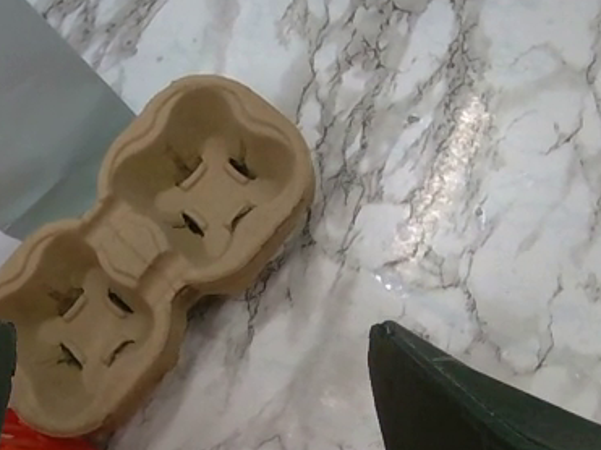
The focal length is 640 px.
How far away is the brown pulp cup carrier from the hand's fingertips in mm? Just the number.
246

